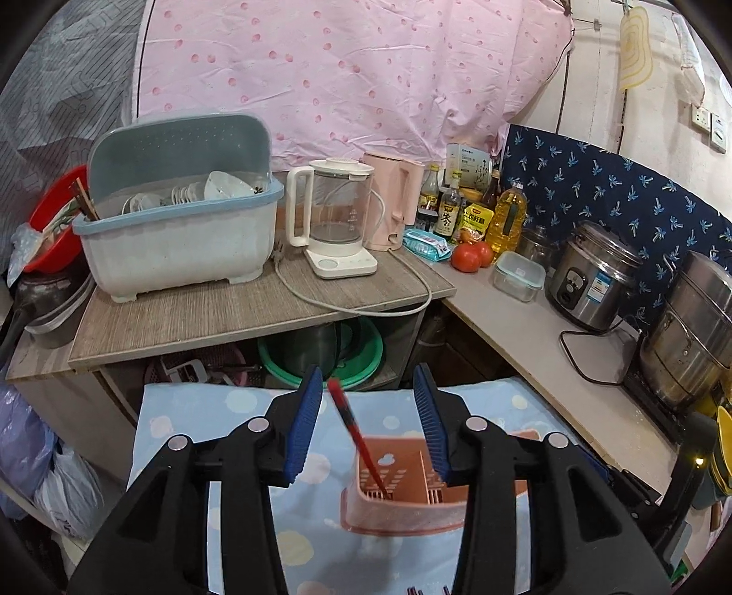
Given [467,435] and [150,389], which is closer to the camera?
[467,435]

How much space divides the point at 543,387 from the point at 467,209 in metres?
0.650

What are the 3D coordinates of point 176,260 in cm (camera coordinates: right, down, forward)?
(-32.3, -6.2, 39.9)

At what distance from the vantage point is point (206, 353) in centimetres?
66.0

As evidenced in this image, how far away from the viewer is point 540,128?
0.870 metres

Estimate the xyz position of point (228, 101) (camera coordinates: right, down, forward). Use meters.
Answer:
(-0.321, -0.456, 0.481)

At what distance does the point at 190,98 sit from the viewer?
426mm

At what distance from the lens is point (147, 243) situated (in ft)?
1.139

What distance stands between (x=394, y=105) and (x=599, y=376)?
2.949 ft

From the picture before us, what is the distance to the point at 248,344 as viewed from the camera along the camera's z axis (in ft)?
2.299

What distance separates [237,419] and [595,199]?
1.161 metres

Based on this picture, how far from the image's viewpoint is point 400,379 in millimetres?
847

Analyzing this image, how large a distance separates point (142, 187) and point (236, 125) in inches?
10.86

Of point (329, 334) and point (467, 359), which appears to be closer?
point (329, 334)

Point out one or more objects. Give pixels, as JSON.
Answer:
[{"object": "red chopstick", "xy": [357, 440]}]

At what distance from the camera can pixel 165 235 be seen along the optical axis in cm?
35.9

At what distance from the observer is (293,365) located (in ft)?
2.356

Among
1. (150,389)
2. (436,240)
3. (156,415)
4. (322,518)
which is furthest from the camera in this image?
(436,240)
